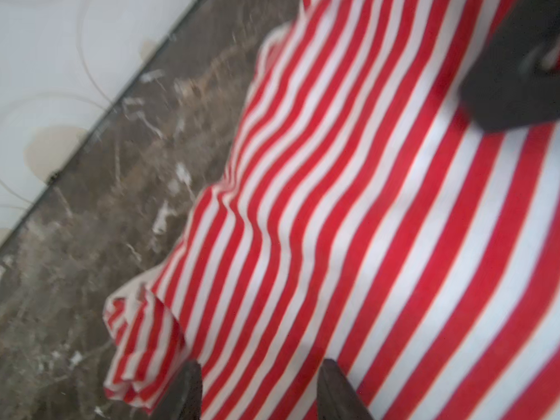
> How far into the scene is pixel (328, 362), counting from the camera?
9.1 cm.
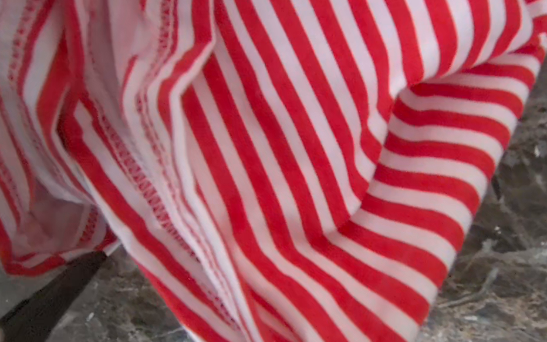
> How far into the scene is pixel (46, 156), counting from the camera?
13.3 cm.
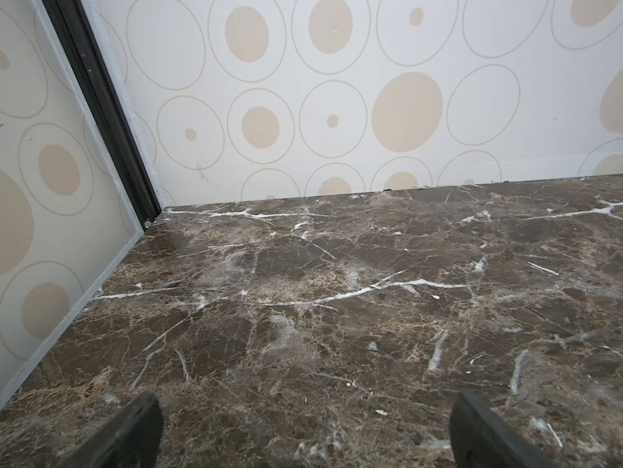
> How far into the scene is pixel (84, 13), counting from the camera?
36.7 cm.
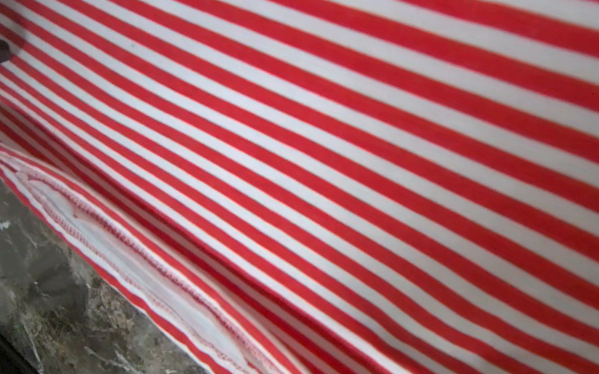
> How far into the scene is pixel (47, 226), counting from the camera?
24.5 cm.
